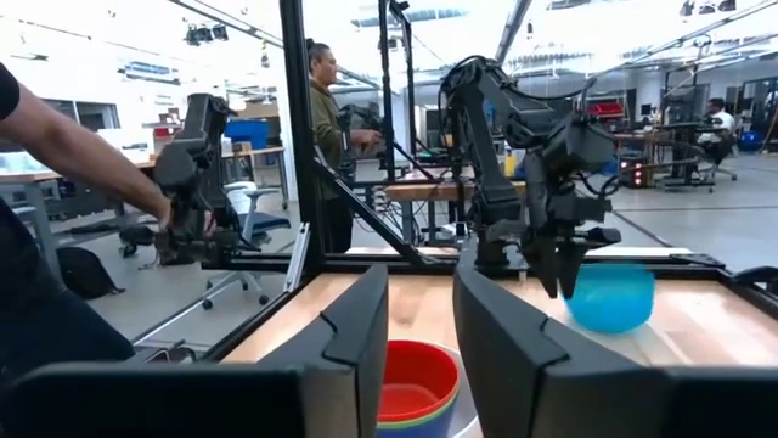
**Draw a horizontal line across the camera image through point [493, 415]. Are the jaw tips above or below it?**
The jaw tips appear above point [493, 415] in the camera image.

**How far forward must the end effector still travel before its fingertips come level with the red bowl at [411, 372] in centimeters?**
20.2 cm ahead.

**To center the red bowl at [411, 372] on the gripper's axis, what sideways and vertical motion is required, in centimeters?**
Go 1.2 cm to the right and 21.2 cm down.

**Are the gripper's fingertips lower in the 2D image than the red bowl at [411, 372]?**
No.

